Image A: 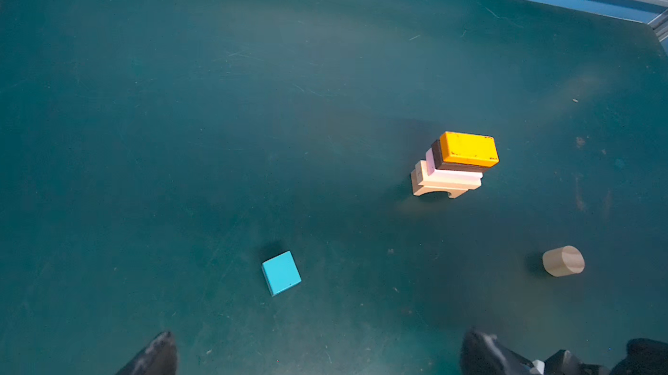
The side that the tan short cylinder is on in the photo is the right.
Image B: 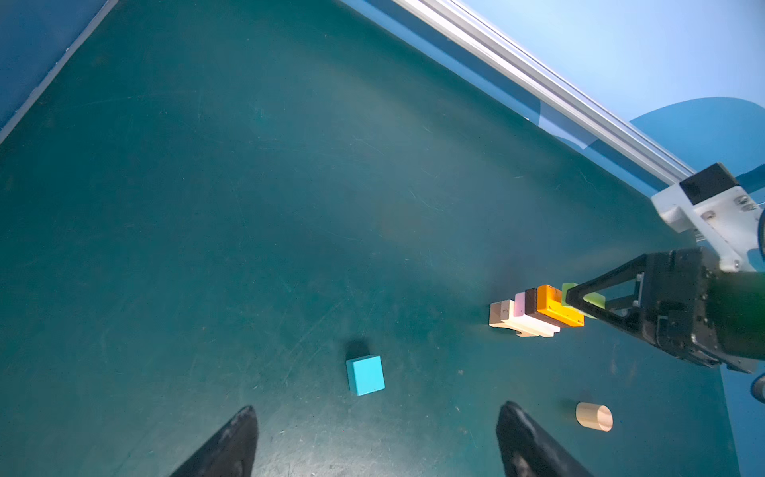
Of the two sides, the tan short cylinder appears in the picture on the right.
